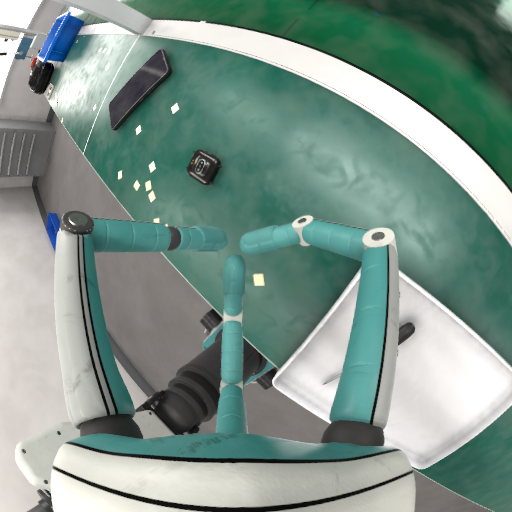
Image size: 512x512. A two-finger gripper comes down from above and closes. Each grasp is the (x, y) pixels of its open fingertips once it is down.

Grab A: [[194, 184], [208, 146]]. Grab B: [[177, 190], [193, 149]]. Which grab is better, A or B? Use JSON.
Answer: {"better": "A", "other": "slips"}

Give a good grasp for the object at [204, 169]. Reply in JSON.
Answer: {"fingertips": [[195, 188], [215, 145]]}

